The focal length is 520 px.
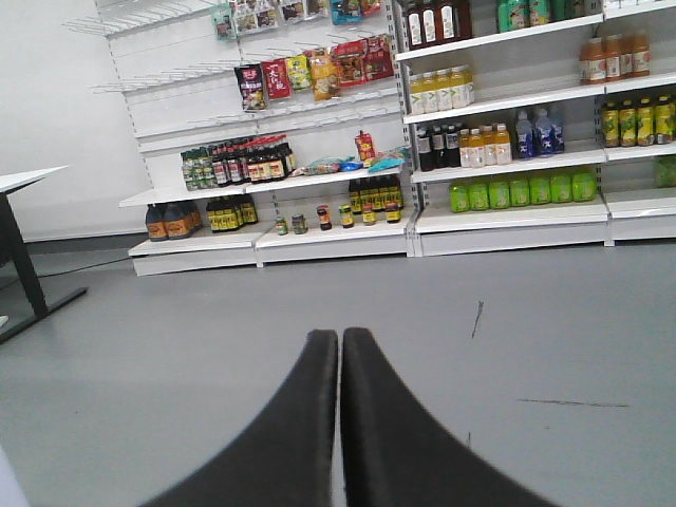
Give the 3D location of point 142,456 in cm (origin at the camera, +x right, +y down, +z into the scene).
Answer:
(-58.6, 66.4, 159.9)

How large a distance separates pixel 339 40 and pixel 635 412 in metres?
2.240

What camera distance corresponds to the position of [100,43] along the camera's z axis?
3247mm

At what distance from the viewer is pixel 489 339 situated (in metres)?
1.857

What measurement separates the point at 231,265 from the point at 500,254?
1.515 metres

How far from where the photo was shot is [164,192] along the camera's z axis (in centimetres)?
334.9

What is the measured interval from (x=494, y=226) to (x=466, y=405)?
118.8cm

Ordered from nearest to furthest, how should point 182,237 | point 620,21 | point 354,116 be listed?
point 620,21, point 354,116, point 182,237

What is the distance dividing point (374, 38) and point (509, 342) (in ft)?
5.673

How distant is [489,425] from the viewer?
4.760ft

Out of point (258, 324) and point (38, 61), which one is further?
point (38, 61)

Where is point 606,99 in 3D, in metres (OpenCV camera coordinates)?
(1.276, -0.653, 2.481)

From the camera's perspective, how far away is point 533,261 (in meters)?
2.393

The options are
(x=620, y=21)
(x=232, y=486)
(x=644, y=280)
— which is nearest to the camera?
(x=232, y=486)

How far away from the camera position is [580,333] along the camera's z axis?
178.5 cm

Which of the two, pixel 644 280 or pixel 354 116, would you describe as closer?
pixel 644 280

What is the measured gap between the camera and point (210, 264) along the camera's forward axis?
123.03 inches

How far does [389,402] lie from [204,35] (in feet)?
10.738

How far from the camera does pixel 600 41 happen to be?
231.8 centimetres

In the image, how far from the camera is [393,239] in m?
2.715

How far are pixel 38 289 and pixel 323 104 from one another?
5.955 ft

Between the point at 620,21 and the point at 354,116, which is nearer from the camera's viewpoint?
the point at 620,21

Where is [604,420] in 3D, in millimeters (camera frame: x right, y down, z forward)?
(707, 482, 1386)
